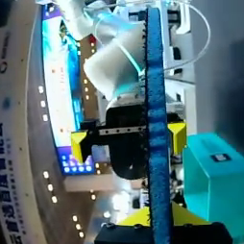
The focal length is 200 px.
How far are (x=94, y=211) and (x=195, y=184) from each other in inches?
302.85

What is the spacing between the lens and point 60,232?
6.563m

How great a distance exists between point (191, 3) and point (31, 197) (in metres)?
7.154

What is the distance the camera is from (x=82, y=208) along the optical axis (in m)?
7.685

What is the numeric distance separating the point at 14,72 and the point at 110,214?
6.135 m

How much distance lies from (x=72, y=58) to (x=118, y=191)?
202.52 inches

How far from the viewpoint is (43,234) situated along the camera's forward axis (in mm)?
5784

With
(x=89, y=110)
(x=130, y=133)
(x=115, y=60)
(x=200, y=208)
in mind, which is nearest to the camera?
(x=130, y=133)

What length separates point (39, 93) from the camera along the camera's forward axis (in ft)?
22.559

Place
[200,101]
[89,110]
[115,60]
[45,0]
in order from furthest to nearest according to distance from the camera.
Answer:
[89,110] → [45,0] → [200,101] → [115,60]

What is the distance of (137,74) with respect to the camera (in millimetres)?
413

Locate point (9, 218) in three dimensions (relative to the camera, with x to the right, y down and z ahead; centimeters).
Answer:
(-417.9, 328.4, 587.2)

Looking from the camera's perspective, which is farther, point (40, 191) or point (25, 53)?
point (40, 191)

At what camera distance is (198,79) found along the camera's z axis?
95.1 centimetres

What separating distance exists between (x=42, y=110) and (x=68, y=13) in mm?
7118

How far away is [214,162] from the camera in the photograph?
517 millimetres

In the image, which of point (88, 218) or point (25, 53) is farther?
point (88, 218)

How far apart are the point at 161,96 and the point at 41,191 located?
24.010ft

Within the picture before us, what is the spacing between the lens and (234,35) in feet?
1.634

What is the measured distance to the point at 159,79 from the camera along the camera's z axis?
7.8cm

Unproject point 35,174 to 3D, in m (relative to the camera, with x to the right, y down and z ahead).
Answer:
(-2.983, 1.708, 6.328)

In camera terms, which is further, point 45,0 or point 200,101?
point 45,0

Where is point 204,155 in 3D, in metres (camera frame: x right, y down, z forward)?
(0.247, 0.105, 0.577)
